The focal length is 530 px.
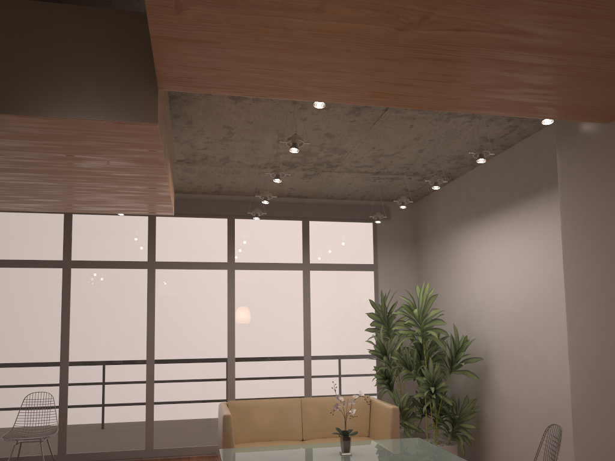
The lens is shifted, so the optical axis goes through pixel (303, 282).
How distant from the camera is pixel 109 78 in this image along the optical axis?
8.51 ft

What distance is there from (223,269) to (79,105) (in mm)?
4516

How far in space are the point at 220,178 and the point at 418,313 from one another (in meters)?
2.80

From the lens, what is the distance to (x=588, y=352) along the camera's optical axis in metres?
3.30

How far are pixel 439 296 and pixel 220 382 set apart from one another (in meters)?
3.05

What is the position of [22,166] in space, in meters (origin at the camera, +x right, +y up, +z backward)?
(-1.73, 0.71, -3.27)

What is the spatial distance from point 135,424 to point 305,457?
3.18 meters

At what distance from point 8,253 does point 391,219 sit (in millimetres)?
5031

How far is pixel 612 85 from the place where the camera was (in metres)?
2.65

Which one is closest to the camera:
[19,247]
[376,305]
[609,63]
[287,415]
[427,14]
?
[427,14]

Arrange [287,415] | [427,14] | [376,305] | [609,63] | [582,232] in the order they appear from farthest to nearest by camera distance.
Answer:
[376,305] > [287,415] > [582,232] > [609,63] > [427,14]

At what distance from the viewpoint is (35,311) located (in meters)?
6.51

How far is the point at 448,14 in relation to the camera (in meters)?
2.03

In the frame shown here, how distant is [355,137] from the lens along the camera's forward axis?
16.4ft

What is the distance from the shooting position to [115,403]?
6599 millimetres

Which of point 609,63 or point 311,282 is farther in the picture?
point 311,282

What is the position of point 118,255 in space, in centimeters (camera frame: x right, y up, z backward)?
(-237, 34, -676)

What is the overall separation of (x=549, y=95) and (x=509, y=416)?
357cm

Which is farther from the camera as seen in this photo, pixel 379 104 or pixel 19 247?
pixel 19 247

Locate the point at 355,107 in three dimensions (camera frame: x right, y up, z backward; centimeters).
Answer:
(43, 143, -433)

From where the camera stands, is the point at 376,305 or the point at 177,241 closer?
the point at 177,241

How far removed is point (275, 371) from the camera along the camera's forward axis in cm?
704

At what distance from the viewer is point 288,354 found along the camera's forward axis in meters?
7.09
